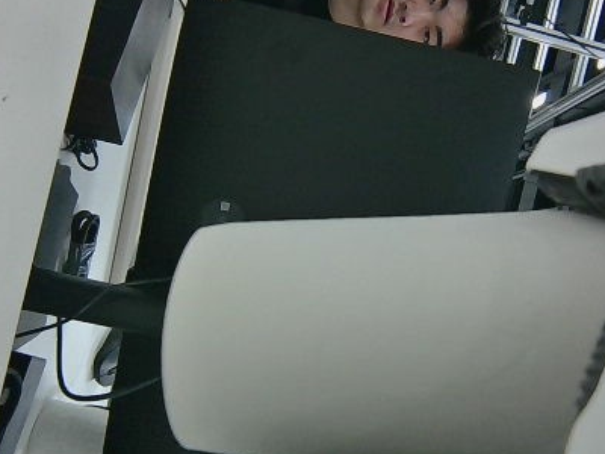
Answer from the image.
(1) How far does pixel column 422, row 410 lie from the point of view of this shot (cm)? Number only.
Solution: 11.8
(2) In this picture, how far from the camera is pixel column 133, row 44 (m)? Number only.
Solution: 0.569
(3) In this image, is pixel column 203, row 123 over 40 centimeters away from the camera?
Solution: yes
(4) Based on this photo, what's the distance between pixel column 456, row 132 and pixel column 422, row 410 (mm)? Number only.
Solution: 520
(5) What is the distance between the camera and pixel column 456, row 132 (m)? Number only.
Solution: 0.613
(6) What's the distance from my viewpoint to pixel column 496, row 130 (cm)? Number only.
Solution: 61.2
